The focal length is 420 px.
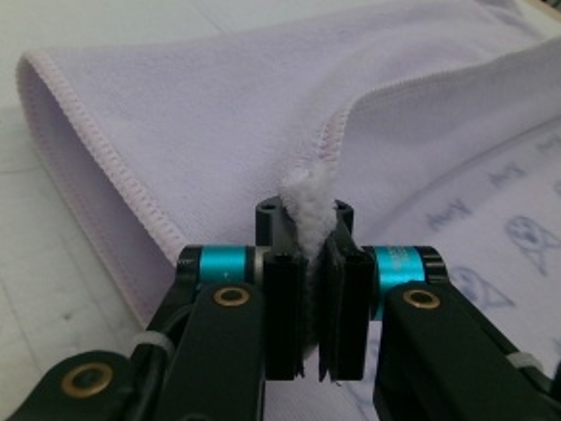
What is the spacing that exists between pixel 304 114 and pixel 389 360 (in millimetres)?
131

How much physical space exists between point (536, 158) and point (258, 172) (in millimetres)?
171

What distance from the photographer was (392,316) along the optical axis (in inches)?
2.77

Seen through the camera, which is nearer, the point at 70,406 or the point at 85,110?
the point at 70,406

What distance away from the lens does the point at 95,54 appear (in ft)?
0.507

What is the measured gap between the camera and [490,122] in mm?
217

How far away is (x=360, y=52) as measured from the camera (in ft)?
0.760

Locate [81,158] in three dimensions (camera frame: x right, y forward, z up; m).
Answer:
(-0.065, 0.132, 0.017)

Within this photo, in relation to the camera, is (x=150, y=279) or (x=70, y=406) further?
(x=150, y=279)

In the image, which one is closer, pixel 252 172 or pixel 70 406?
pixel 70 406

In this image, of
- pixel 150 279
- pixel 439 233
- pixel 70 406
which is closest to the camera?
pixel 70 406

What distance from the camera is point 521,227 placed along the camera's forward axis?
19.6cm

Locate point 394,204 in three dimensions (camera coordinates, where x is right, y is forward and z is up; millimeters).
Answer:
(46, 173, 2)

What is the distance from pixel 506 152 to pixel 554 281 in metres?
0.080

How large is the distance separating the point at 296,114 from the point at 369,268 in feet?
0.392

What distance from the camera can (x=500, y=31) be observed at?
0.316m

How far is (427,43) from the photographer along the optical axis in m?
0.259

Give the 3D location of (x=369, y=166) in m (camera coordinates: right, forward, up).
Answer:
(0.035, 0.168, 0.018)

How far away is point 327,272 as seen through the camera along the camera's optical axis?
0.282ft

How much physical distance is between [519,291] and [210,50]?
0.546 ft

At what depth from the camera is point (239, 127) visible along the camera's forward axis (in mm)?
170

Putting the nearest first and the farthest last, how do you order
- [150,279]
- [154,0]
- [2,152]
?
[150,279]
[2,152]
[154,0]

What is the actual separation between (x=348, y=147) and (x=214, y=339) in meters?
0.115
